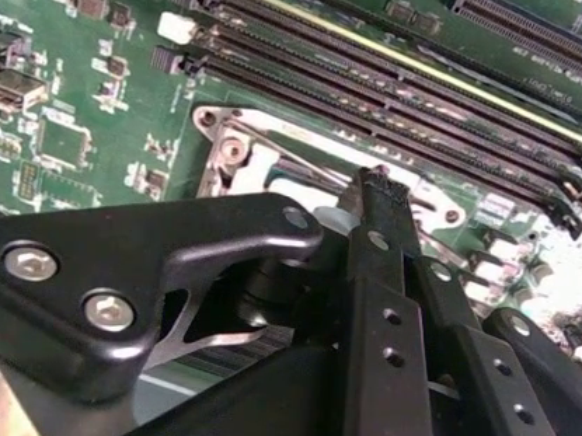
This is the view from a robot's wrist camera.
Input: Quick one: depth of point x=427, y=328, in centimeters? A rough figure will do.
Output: Roughly 10 cm.
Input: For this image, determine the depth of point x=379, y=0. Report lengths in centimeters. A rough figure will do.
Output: Its depth is about 17 cm.
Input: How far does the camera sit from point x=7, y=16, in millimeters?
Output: Roughly 185 mm from the viewpoint.
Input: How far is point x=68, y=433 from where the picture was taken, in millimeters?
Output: 66 mm from the camera.
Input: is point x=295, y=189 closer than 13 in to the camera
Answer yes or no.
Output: Yes.
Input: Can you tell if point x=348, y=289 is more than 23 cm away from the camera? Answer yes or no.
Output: No.
